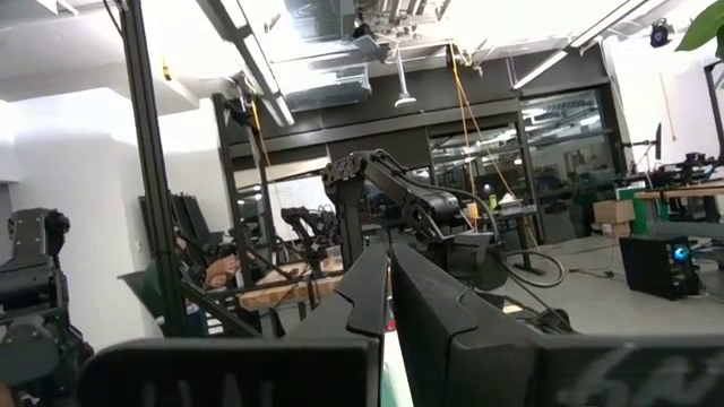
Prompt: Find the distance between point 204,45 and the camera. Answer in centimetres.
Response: 344.9 centimetres

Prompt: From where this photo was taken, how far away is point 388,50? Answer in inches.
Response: 160.9 inches

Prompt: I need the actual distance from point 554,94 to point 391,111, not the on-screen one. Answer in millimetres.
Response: 2340 millimetres

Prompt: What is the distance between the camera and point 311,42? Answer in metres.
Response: 3.604 metres

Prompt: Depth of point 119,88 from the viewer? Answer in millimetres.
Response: 3477 millimetres

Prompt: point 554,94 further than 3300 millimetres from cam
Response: yep

